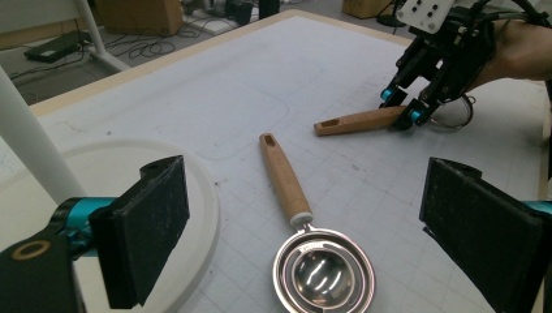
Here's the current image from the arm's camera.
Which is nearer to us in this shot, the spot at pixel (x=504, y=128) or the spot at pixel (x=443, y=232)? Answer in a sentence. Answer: The spot at pixel (x=443, y=232) is nearer.
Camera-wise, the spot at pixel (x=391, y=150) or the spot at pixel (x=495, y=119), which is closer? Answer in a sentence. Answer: The spot at pixel (x=391, y=150) is in front.
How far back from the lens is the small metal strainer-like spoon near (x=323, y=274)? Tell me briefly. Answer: Around 209 mm.
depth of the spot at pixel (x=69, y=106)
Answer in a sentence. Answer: The camera is 365 mm from the spot at pixel (x=69, y=106).
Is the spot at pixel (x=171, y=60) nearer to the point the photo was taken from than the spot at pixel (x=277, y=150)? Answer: nope
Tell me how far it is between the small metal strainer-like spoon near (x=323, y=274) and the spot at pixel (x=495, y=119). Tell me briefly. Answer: Approximately 350 mm.
